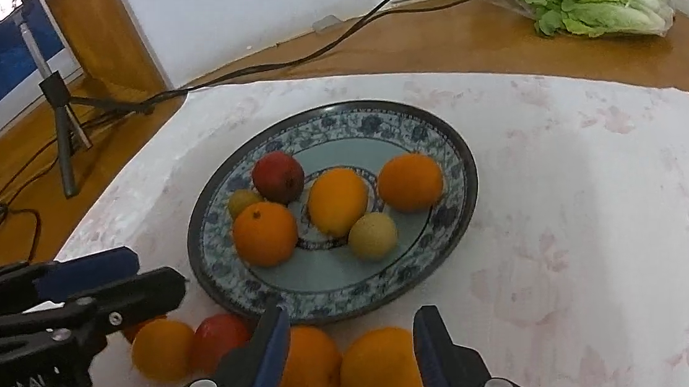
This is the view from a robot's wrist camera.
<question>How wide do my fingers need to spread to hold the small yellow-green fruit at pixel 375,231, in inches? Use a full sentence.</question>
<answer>The width of the small yellow-green fruit at pixel 375,231 is 1.0 inches.</answer>
